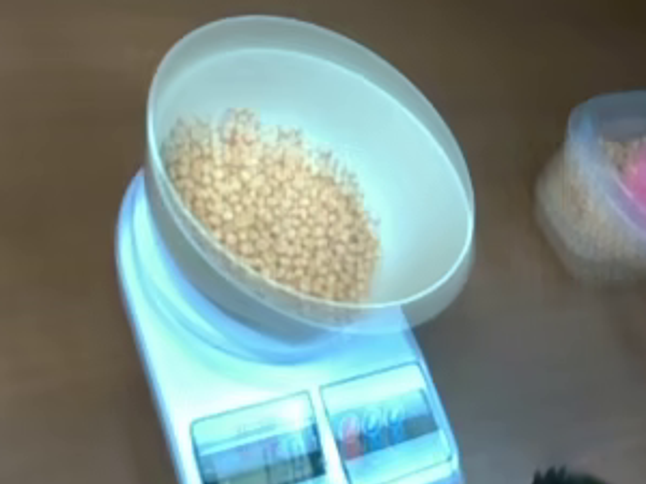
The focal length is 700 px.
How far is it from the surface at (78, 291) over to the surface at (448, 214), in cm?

19.3 cm

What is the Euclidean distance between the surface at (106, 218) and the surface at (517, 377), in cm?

26.8 cm

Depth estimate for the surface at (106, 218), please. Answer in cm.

37.7 cm

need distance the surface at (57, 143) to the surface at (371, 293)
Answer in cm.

19.7 cm

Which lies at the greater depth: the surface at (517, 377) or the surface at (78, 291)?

The surface at (517, 377)

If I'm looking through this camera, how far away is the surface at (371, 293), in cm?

36.6 cm

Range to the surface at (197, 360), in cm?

33.3 cm

